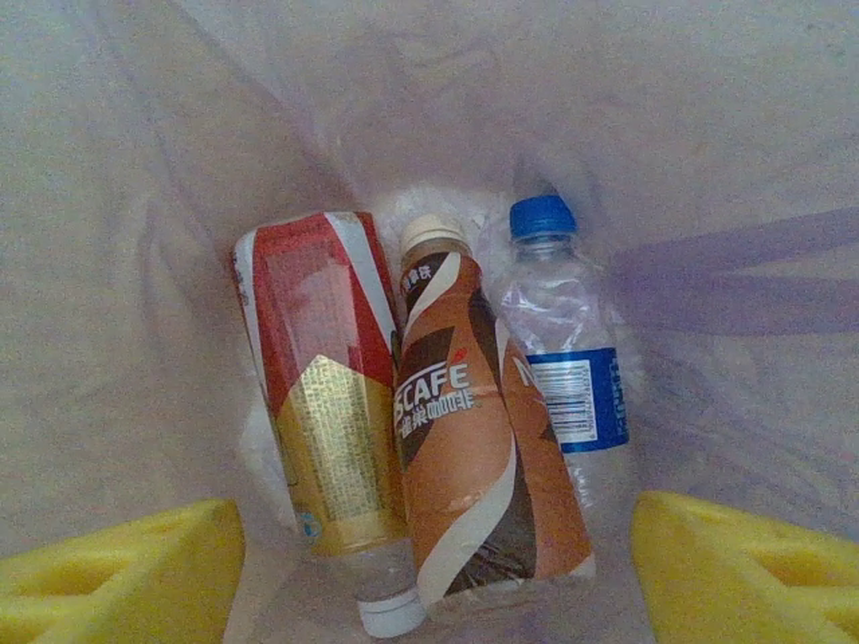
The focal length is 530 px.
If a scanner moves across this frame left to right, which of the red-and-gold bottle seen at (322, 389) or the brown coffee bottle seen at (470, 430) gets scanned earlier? the red-and-gold bottle
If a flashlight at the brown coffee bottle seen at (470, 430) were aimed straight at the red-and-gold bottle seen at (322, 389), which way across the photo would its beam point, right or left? left
